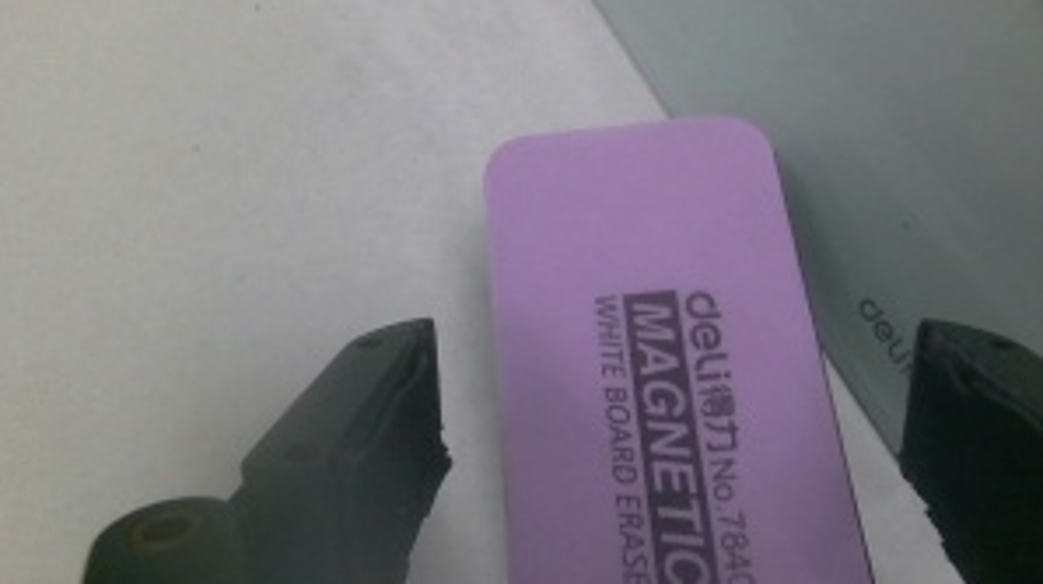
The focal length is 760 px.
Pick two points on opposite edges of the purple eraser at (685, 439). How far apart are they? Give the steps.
True span ~ 4.9 cm
Edges: (504, 456), (835, 426)
Apparent span = sqrt((835 - 504)**2 + (456 - 426)**2) = 332 px
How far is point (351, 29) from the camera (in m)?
0.176
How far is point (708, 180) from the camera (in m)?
0.127
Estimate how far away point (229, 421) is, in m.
0.140
